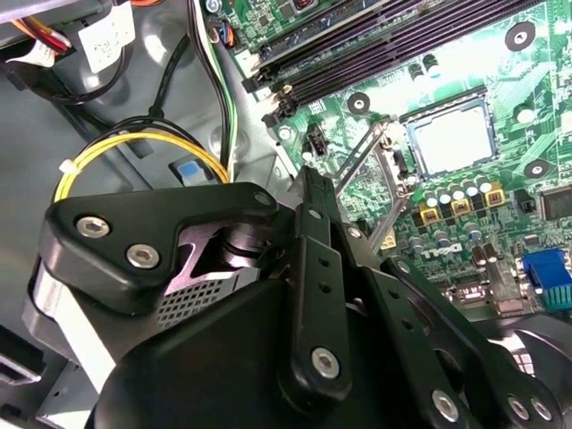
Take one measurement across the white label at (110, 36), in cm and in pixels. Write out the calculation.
Real size ≈ 1.1 cm
Endpoints: (99, 20), (120, 49)
Size in the image = √((120 − 99)² + (49 − 20)²) = 36 px
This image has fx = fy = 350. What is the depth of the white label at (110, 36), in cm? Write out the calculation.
Distance = focal length × real size / size in the image = 350 × 1.1 / 36 = 10.7 cm
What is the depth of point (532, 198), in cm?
20.1
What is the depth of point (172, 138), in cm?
16.4
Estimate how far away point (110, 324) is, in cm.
7.2
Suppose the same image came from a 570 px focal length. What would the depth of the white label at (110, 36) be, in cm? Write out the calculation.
Distance = focal length × real size / size in the image = 570 × 1.1 / 36 = 17.4 cm
